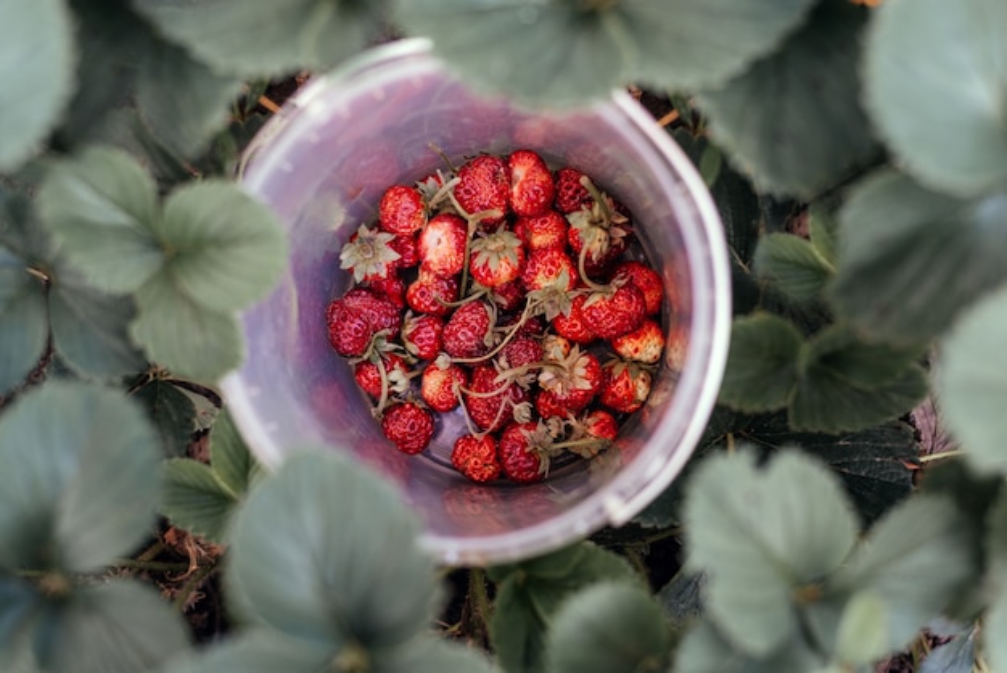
The real-world width of the red strawberry at pixel (485,189) is close to 1.9 centimeters.
From the image, the width of the green leaf at pixel (764,540) is estimated at 5.3 centimeters.
To grasp the pile of strawberry at pixel (501,314), the gripper must open about 11.5 centimeters.
Width-wise, the strawberry plant leaf at pixel (330,556) comes in at 5.6 centimeters.
A straight line from the strawberry plant leaf at pixel (330,556) to the green leaf at pixel (764,540) would be 11.4 centimeters long.
